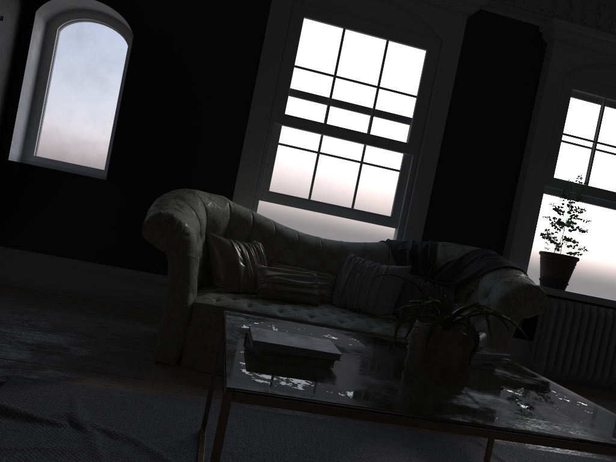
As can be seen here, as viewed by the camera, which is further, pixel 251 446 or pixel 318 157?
pixel 318 157

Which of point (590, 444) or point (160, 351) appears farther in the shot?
point (160, 351)

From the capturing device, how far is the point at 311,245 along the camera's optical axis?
14.6ft

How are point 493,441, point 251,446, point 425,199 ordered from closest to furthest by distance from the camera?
point 251,446, point 493,441, point 425,199

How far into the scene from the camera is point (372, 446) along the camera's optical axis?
266 centimetres

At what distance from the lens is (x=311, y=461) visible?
2.34 m

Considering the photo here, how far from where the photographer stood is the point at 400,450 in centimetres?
268

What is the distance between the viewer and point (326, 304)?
417cm

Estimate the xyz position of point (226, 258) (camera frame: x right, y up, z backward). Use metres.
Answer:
(-0.59, -0.13, -3.87)

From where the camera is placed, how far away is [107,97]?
507cm

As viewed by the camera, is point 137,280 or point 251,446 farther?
point 137,280

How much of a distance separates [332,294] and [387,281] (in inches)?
17.9

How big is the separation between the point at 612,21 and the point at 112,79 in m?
5.01

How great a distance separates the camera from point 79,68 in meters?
5.01

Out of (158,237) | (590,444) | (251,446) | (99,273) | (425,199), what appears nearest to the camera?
(590,444)

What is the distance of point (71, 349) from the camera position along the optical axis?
129 inches

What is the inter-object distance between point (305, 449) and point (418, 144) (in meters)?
3.43

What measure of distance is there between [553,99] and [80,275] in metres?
4.80

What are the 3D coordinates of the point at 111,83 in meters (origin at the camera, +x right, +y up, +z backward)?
(-1.87, 1.50, -5.07)

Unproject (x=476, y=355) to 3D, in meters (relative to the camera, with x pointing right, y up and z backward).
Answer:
(0.69, -0.47, -2.19)

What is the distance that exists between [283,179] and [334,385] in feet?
11.7

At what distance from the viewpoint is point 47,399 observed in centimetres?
244

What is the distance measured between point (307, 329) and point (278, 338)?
581 mm
